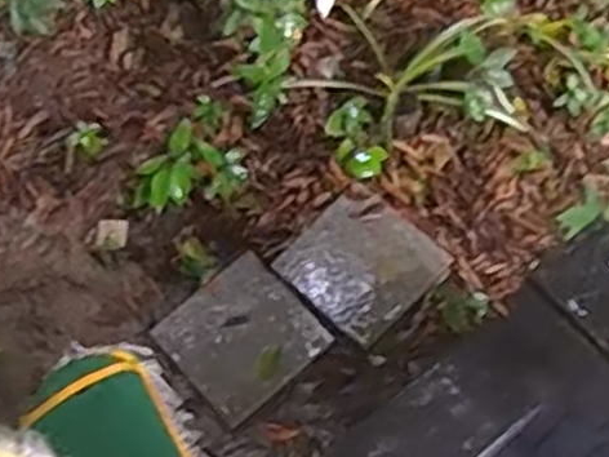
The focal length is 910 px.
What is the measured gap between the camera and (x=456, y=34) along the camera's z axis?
52.87 inches

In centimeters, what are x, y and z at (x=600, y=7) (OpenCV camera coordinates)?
(47.2, -35.2, 144.7)

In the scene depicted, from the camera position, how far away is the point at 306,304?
4.380ft

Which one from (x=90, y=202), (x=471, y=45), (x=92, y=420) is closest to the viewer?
(x=92, y=420)

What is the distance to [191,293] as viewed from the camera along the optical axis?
1.352 m

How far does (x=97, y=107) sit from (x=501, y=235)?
67.6cm

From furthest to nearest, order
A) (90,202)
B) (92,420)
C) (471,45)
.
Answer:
(90,202)
(471,45)
(92,420)

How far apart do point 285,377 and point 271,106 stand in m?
0.388

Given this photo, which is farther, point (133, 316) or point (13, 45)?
point (13, 45)

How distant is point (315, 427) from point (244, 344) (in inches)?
6.17

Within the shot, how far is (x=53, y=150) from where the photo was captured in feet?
4.771

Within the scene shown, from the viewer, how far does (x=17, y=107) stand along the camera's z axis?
4.838 ft

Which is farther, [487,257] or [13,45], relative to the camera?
[13,45]

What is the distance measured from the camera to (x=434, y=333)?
130.6 cm

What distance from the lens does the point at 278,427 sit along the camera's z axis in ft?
4.170

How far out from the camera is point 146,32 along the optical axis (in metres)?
1.512

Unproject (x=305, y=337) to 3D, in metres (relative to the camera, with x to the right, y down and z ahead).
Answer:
(0.001, 0.158, 1.308)

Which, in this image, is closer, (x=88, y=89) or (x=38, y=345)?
(x=38, y=345)

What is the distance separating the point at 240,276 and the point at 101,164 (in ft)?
0.967

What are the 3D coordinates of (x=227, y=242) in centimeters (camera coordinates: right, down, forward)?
(-11.6, 2.1, 137.7)

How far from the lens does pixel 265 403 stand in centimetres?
128.0

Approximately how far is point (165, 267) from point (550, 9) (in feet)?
2.486

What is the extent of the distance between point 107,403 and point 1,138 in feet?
2.121
